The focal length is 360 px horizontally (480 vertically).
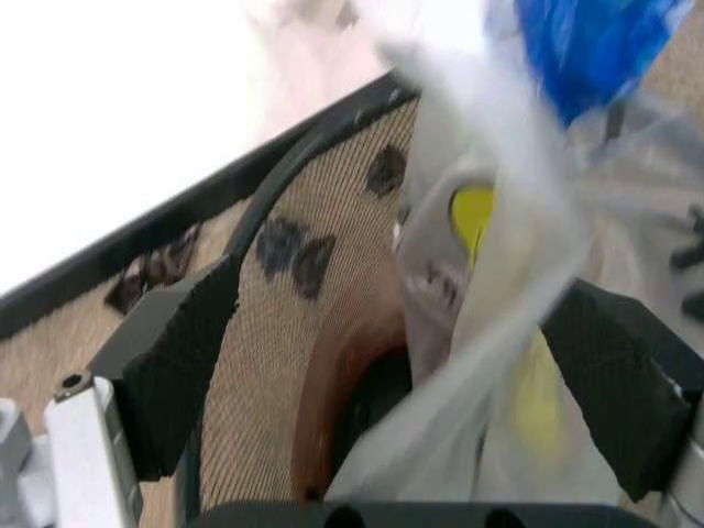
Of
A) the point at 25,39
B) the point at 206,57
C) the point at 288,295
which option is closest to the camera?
the point at 25,39

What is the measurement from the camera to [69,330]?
0.445 m

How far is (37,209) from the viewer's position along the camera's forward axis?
1.176 feet

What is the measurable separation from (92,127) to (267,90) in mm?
173

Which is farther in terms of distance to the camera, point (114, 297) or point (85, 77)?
point (114, 297)

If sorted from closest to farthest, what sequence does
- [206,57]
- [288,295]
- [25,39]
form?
[25,39] → [206,57] → [288,295]

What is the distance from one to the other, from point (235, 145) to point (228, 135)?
0.050ft

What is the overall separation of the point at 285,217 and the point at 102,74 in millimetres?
228

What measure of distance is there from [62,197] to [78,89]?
0.329 feet

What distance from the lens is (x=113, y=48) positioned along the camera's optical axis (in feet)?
1.000

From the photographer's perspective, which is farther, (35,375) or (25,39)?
(35,375)

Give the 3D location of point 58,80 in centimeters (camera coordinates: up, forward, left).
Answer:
(11.9, 29.9, 24.9)

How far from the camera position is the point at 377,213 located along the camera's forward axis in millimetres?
476

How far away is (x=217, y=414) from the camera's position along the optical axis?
1.323 feet

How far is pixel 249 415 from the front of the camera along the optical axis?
39.9 cm

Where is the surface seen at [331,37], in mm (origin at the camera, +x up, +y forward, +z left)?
(192, 397, 22)

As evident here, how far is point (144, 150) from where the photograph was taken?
374 mm

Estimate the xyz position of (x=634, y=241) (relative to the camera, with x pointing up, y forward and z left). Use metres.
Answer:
(0.023, 0.416, -0.332)

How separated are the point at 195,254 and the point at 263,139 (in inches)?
6.02

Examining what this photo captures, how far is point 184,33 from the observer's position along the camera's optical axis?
0.323m

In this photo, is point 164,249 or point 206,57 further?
point 164,249

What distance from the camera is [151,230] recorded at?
442 millimetres

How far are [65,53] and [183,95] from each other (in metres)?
0.095
